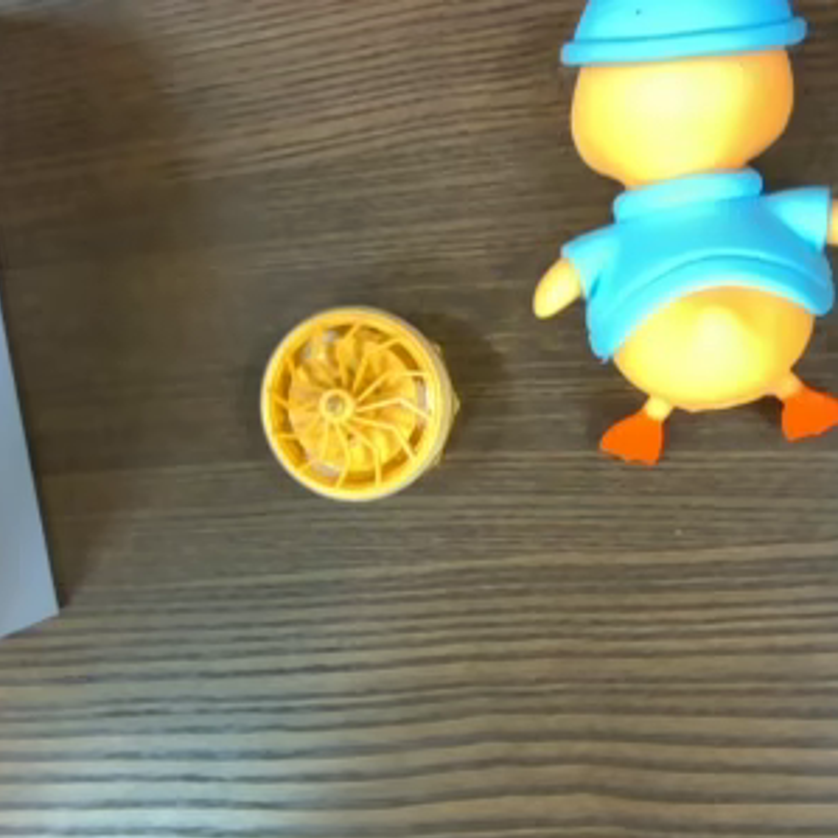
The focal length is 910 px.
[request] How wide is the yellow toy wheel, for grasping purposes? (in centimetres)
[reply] 5.1 centimetres
